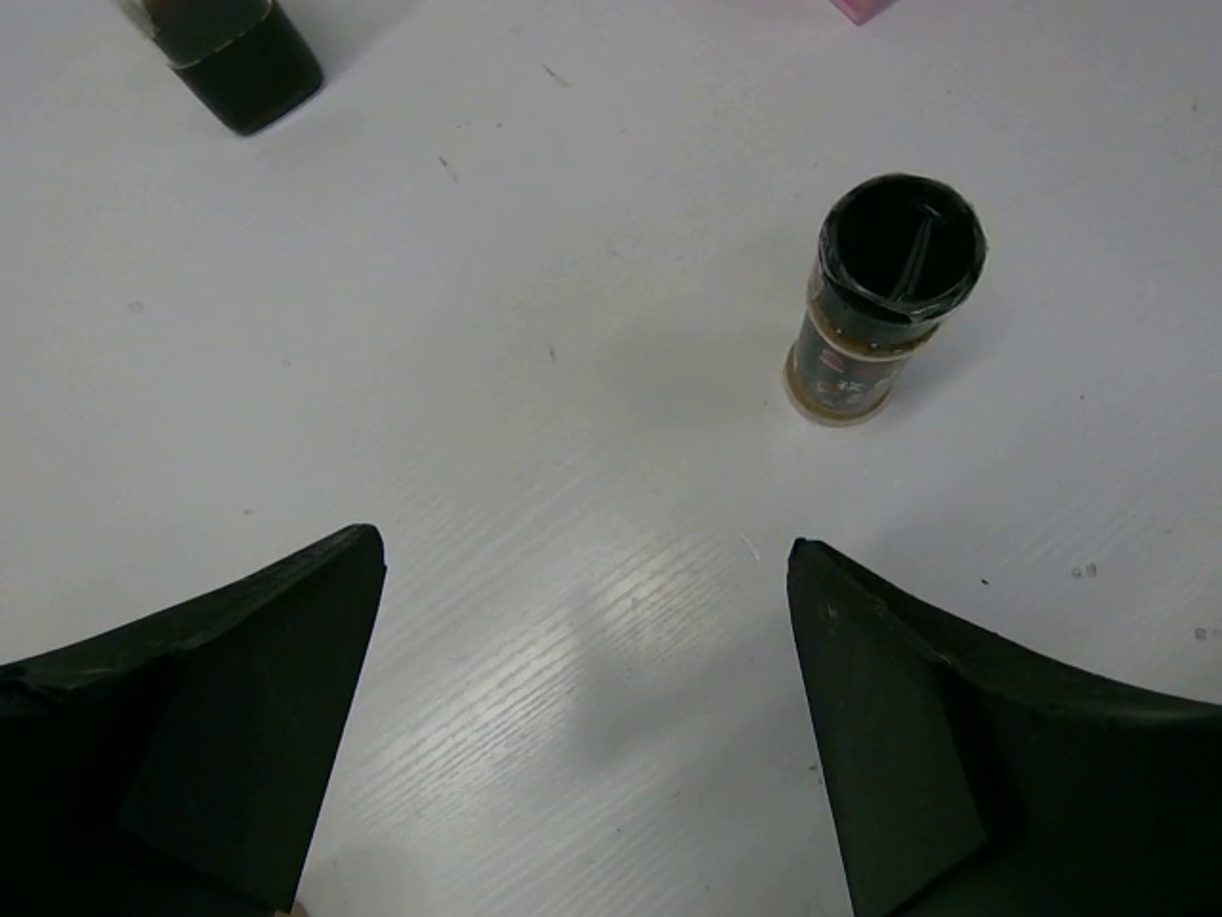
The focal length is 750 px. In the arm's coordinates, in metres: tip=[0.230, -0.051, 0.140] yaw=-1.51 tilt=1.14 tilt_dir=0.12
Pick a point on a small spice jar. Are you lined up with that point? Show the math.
Small spice jar: at (902, 239)
Going straight down, the gripper lands at: (641, 602)
Error right in the image ≈ 0.075 m
Error up in the image ≈ 0.082 m
Image right, in the arm's axes = (cos(yaw), sin(yaw)) = (cos(-1.51), sin(-1.51)) = (0.061, -0.998)
Image up, in the arm's axes = (-sin(yaw), cos(yaw)) = (0.998, 0.061)
Move = error right × image right + error up × image up = 0.075 × (0.061, -0.998) + 0.082 × (0.998, 0.061) = (0.086, -0.070) m
New position = tip + move = (0.230, -0.051) + (0.086, -0.070) = (0.316, -0.121) m
Distance to move = √(0.086² + (-0.070)²) = 0.111 m
Lined up (within 0.02 m)? 0.111 ≥ 0.02, so no
